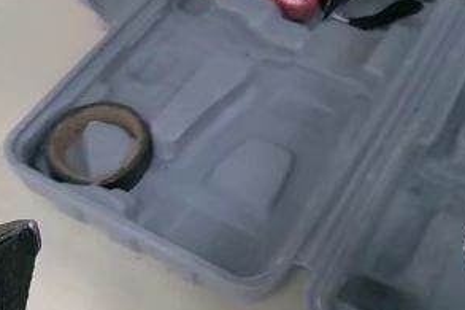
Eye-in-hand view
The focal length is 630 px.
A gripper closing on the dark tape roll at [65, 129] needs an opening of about four centimetres.
